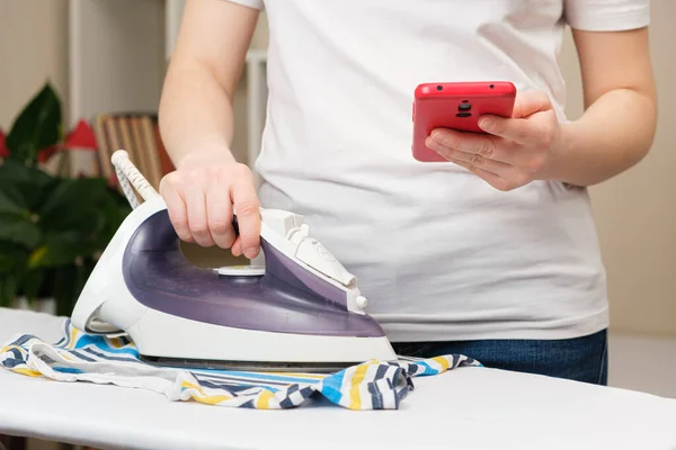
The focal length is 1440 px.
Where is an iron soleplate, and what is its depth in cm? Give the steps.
Position in the image: (248, 366)
Opposite edges: (140, 357), (363, 361)
Size in the image = sqrt((363 - 140)^2 + (361 - 357)^2) = 223 px
Actual size ≈ 19.1 cm
Distance from the camera = focal length * actual size / size in the image = 1440 * 19.1 / 223 = 123.3 cm
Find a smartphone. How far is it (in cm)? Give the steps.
Position in the image: (456, 109)
Opposite edges: (414, 128), (513, 84)
Size in the image = sqrt((513 - 414)^2 + (128 - 84)^2) = 108 px
Actual size ≈ 8.4 cm
Distance from the camera = focal length * actual size / size in the image = 1440 * 8.4 / 108 = 112.0 cm
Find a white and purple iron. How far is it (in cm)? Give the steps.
Position in the image: (227, 297)
Opposite edges: (96, 268), (389, 342)
Size in the image = sqrt((389 - 96)^2 + (342 - 268)^2) = 302 px
Actual size ≈ 26.3 cm
Distance from the camera = focal length * actual size / size in the image = 1440 * 26.3 / 302 = 125.4 cm
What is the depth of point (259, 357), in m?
1.23
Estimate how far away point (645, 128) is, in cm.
139.4
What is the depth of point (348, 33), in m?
1.37
